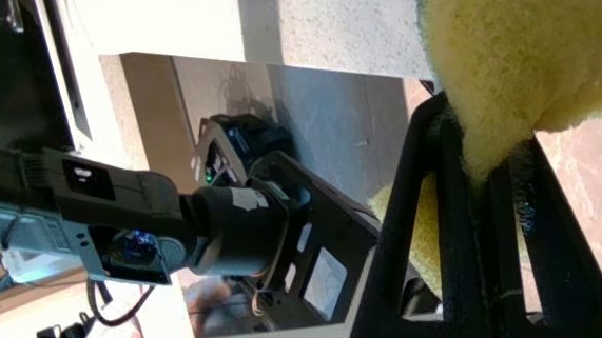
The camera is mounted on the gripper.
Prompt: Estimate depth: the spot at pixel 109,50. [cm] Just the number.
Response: 113.2

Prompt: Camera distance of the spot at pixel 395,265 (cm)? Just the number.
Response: 10.0

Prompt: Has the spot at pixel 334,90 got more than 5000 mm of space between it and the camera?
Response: No

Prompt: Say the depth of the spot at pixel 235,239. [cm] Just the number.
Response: 65.4

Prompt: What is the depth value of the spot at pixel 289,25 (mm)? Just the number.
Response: 579

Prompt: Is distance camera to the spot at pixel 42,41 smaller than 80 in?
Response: Yes

